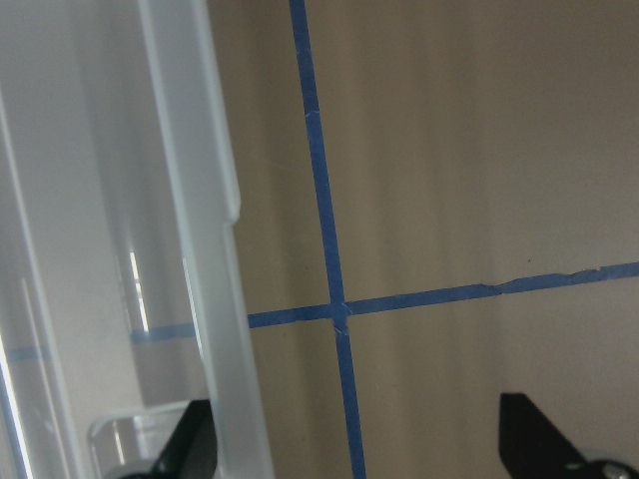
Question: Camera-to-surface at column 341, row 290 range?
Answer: ~32.3 centimetres

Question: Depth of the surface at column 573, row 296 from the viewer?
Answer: ~32.7 centimetres

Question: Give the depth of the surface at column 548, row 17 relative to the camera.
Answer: ~30.4 centimetres

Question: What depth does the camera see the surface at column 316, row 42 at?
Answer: ~30.3 centimetres

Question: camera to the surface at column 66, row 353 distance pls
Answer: ~32.4 centimetres

